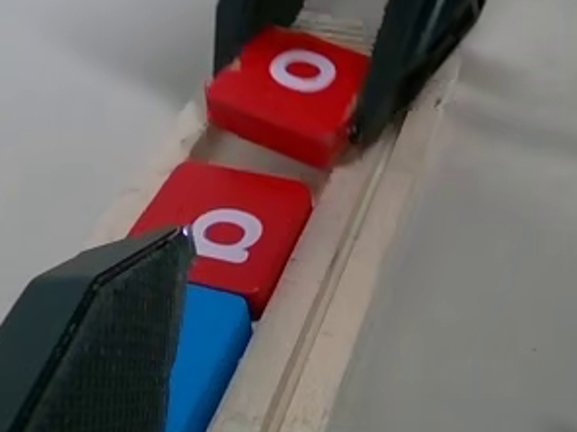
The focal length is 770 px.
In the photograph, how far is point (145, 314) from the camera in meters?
0.089

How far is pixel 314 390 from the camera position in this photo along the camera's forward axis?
0.137 metres

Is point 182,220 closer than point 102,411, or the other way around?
point 102,411

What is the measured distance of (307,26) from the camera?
21.4cm

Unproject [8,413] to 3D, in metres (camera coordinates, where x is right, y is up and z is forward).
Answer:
(-0.022, -0.016, 0.065)

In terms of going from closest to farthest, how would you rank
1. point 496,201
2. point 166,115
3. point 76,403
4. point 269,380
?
point 76,403 → point 269,380 → point 496,201 → point 166,115

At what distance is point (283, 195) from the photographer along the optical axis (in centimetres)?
16.2

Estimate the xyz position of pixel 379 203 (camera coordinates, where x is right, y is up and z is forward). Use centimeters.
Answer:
(2.0, 0.3, 16.6)

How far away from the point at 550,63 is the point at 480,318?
0.089 metres

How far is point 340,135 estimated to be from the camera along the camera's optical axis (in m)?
0.166

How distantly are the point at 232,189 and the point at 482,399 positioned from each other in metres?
0.068

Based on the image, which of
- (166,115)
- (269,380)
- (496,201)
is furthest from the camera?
(166,115)

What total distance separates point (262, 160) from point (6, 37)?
10.1 centimetres

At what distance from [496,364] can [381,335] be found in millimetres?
22

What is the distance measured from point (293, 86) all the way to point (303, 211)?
2.9 centimetres

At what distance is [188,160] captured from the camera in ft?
0.593

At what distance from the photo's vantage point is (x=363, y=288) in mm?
152

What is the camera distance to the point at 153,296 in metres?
0.092

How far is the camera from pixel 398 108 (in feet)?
0.566

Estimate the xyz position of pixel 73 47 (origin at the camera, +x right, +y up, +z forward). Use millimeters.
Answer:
(-60, 48, 226)

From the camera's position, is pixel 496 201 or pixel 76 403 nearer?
pixel 76 403

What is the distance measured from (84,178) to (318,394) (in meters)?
0.083
